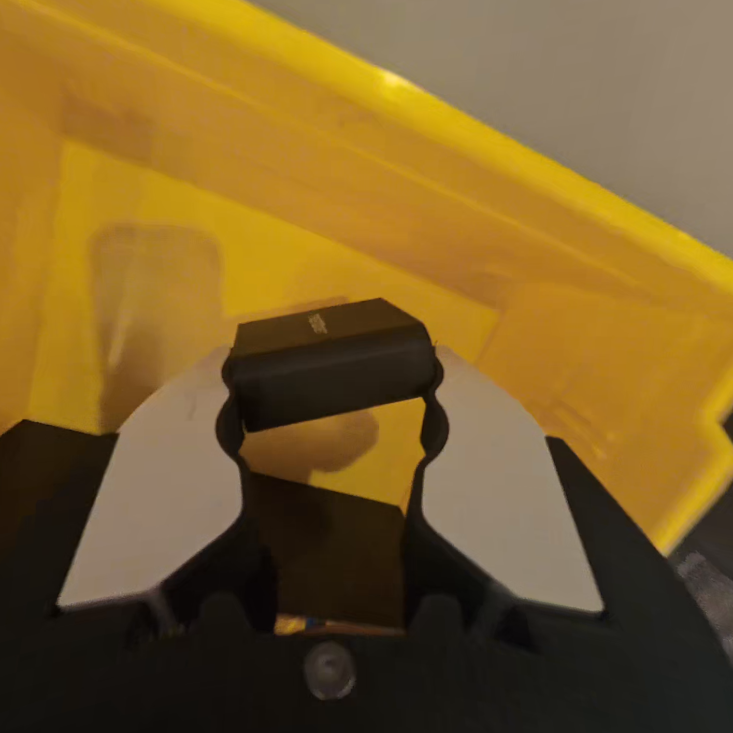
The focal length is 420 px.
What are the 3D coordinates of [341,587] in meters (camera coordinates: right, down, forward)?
(-0.010, 0.086, 0.157)

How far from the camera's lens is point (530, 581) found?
6.3cm

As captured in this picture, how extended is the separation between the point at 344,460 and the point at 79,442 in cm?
11.9

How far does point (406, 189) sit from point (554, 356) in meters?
0.092

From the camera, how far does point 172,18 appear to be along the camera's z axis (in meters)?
0.061

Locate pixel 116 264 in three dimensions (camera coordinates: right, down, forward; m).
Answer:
(-0.097, -0.039, 0.156)

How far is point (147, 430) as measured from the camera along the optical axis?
8.7cm

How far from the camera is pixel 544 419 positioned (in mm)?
160

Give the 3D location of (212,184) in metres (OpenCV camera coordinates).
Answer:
(-0.058, -0.067, 0.154)

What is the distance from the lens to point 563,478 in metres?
0.083

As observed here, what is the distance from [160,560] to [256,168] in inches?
5.36

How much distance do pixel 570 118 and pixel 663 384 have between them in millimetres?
114

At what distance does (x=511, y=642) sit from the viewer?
63 millimetres

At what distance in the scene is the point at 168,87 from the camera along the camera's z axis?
9.5 cm

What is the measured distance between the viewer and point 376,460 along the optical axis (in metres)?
0.212

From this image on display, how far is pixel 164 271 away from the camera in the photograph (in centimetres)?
16.1

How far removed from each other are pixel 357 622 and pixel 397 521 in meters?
0.068

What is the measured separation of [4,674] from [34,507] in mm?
107
